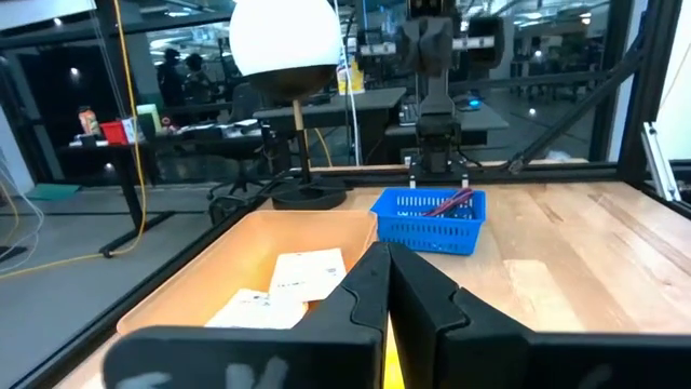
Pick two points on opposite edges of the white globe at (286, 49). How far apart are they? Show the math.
Real span: about 18.9 cm
Edges: (231, 49), (340, 49)
Span in pixels = 340 - 231 = 109 px
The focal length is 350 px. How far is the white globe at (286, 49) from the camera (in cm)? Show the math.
Distance = focal length * real span / span in pixels = 350 * 18.9 / 109 = 60.7 cm
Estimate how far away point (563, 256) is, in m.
0.446
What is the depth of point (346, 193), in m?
0.708
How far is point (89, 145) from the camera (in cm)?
235.7
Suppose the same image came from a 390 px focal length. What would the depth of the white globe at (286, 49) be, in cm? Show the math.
Distance = focal length * real span / span in pixels = 390 * 18.9 / 109 = 67.6 cm
